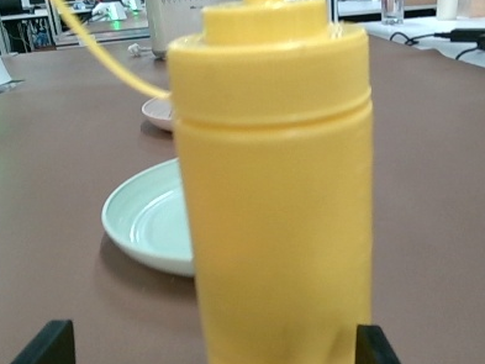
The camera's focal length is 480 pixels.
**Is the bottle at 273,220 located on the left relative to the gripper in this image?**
no

